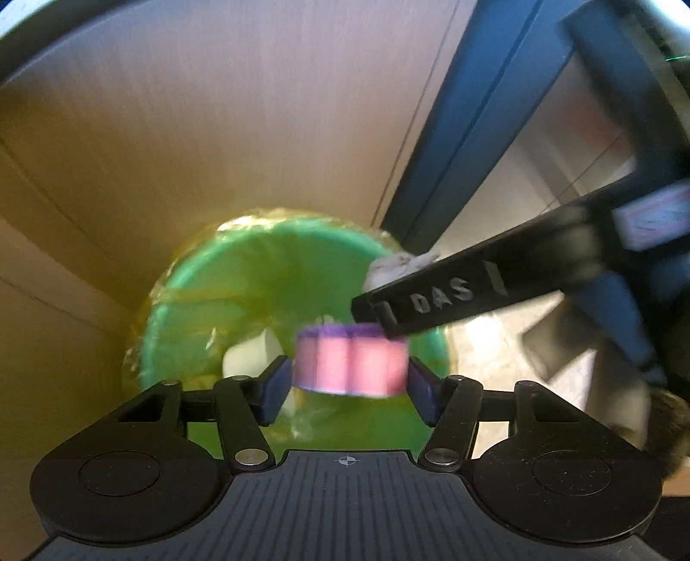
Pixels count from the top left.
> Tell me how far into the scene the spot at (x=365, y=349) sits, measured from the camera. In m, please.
About 0.130 m
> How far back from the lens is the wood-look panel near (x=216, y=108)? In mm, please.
About 199 mm
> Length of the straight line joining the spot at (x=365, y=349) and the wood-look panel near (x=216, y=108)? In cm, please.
About 20.1 cm
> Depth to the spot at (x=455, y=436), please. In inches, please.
About 2.7 in
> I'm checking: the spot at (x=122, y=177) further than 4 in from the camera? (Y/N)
Y
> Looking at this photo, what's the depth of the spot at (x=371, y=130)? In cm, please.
About 29.6 cm
